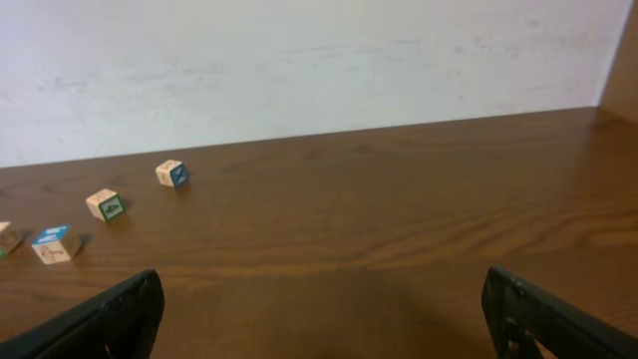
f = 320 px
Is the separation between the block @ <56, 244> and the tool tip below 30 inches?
yes
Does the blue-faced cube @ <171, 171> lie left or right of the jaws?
left
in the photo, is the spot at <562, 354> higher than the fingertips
no
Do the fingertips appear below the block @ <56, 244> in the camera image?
yes
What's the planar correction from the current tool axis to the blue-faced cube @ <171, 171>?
left 9 inches; down 5 inches
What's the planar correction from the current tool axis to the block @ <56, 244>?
left 12 inches; down 6 inches
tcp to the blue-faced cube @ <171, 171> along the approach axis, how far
15 inches
